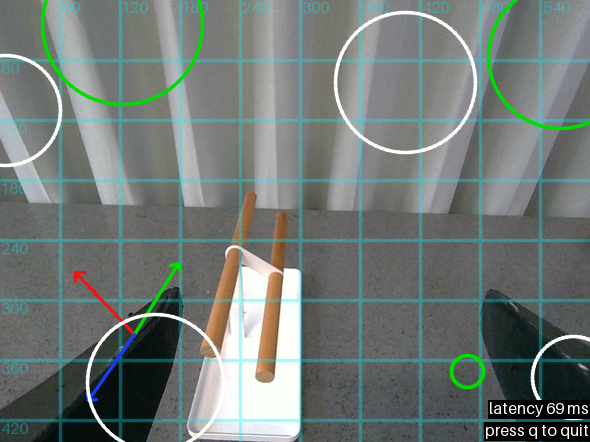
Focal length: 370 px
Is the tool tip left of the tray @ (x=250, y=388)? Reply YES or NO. NO
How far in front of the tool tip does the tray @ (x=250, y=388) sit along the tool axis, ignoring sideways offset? 16.7 cm
